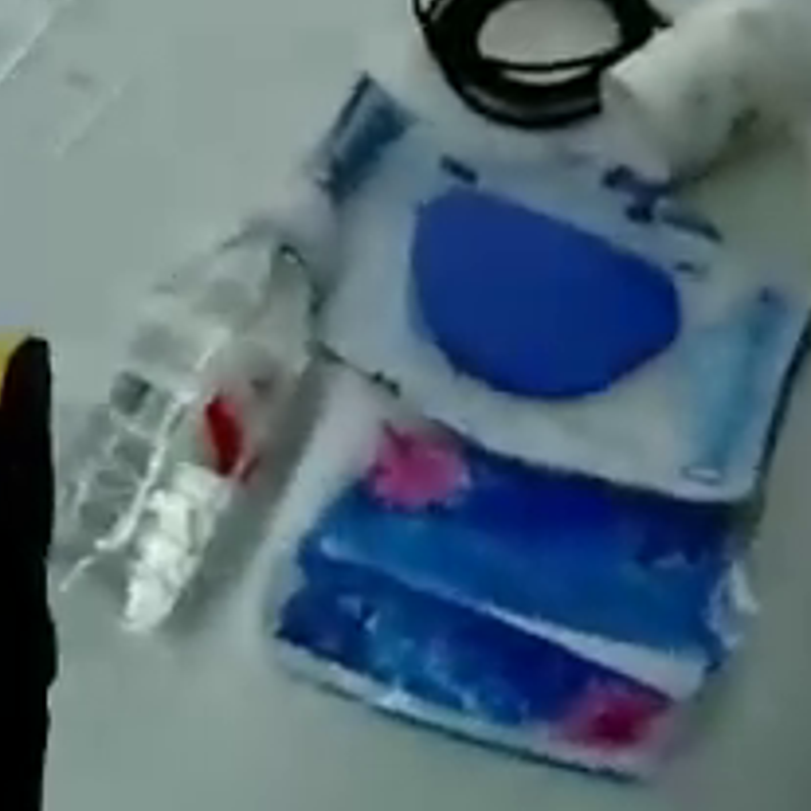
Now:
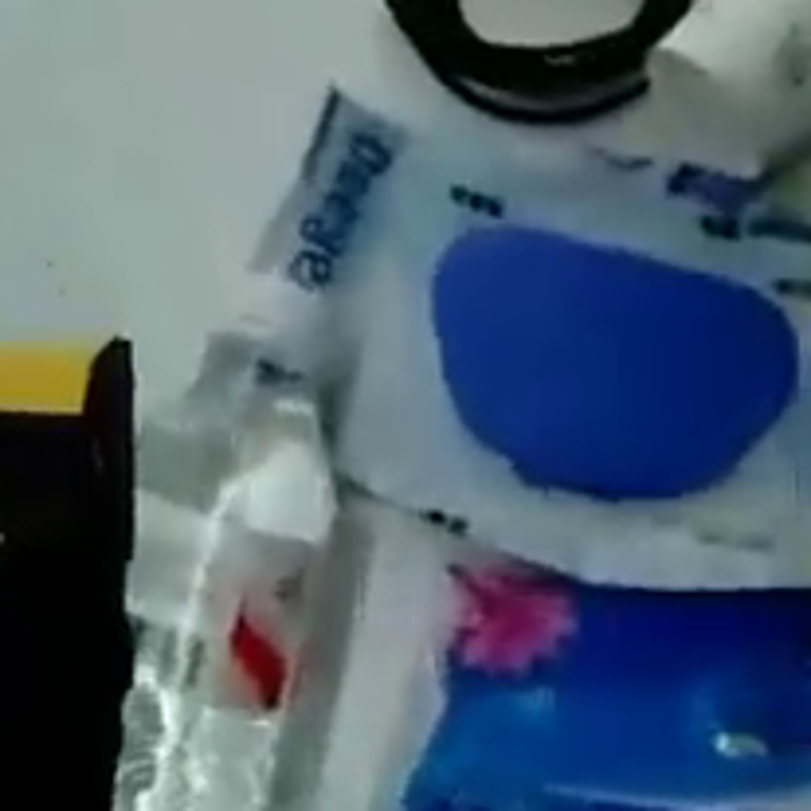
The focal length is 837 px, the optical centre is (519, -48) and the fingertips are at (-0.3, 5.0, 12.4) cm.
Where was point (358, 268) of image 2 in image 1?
[360, 206]
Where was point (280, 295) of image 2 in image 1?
[303, 204]
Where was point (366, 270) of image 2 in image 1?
[366, 209]
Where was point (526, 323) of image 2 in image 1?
[478, 260]
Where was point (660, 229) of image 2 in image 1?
[593, 210]
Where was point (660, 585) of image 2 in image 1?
[532, 460]
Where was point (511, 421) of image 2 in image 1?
[451, 325]
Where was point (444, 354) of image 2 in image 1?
[413, 272]
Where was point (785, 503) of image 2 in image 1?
[643, 422]
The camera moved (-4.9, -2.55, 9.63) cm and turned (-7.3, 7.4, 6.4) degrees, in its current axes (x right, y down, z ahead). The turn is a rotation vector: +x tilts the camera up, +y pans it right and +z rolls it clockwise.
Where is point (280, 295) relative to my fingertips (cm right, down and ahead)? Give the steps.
Match in image 1: (303, 204)
Lens distortion: large, but it has little effect on this depth
Without the rotation = (303, 204) rotated by (7.3, -7.4, -6.4) degrees = (217, 128)
Parallax in y = 128 - 295 = -167 px
Pixels from centre = 128 - (-48) = 176 px
Depth = (focal length * move down - pixels from centre * move ahead) / parallax = (837 * (-2.55) - 176 * 9.63) / (-167) = (-2134.35 - 1694.88) / (-167) = -3829.23 / (-167) = 22.9 cm
Right of the camera ~ -7.2 cm
Down from the camera ~ 10.3 cm
Offset = (right, down, depth) - fingertips = (-7.2, 10.3, 22.9) - (-0.3, 5.0, 12.4) = (-6.9, 5.3, 10.5) cm
Between the fingers? no
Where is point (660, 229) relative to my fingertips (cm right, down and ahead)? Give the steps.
Match in image 1: (593, 210)
Lens distortion: small
Without the rotation = (593, 210) rotated by (7.3, -7.4, -6.4) degrees = (506, 93)
Parallax in x = 506 - 660 = -154 px
Pixels from centre = 506 - 519 = -13 px
Depth = (focal length * move right - pixels from centre * move ahead) / parallax = (837 * (-4.9) - (-13) * 9.63) / (-154) = (-4101.3 - (-125.19)) / (-154) = -3976.11 / (-154) = 25.8 cm
Right of the camera ~ 4.6 cm
Down from the camera ~ 9.0 cm
Offset = (right, down, depth) - fingertips = (4.6, 9.0, 25.8) - (-0.3, 5.0, 12.4) = (4.9, 4.0, 13.4) cm
Between the fingers? no
